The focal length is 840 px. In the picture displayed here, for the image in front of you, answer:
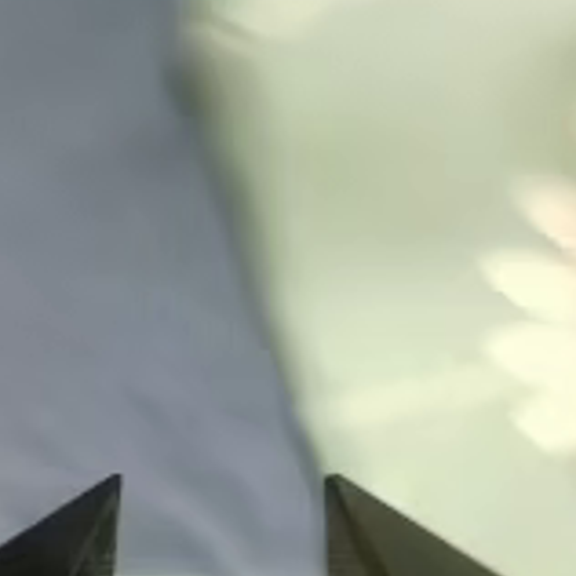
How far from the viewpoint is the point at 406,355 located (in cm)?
24.1

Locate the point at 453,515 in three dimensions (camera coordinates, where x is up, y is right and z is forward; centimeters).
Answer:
(-6.8, 4.9, 25.0)

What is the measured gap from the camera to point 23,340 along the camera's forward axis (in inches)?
12.60

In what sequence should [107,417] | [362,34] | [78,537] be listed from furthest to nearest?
[107,417]
[362,34]
[78,537]

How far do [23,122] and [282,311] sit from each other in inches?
4.46

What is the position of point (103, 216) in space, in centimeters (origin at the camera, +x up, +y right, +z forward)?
(2.4, -6.2, 28.0)

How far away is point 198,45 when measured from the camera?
0.24 meters

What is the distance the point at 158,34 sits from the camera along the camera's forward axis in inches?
9.80

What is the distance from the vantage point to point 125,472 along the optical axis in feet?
1.03

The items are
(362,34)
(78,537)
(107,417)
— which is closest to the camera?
(78,537)

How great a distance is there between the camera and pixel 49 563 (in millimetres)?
137

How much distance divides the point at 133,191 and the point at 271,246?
0.05 metres

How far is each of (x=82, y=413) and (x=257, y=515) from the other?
0.08m

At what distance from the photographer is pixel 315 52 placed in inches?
9.04

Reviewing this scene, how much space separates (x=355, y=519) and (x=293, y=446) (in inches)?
4.18

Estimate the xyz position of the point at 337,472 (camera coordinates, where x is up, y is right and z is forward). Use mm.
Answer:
(-59, 16, 265)

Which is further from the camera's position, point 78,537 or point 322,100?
point 322,100

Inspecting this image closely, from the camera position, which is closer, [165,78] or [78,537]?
[78,537]

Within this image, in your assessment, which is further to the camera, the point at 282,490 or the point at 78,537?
the point at 282,490

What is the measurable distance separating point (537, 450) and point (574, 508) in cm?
1.9

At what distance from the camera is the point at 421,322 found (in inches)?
9.29

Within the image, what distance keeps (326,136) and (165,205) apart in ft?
0.20

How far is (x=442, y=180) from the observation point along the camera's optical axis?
0.22 metres
